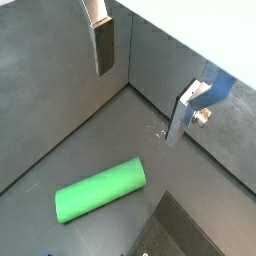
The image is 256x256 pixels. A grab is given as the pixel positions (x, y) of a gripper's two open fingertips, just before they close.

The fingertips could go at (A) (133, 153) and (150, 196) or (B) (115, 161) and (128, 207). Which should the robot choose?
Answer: B

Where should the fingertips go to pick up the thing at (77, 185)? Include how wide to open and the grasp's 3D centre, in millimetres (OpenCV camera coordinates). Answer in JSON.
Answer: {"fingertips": [[98, 171], [107, 213]], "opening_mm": 62, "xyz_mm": [-40, 84, 280]}

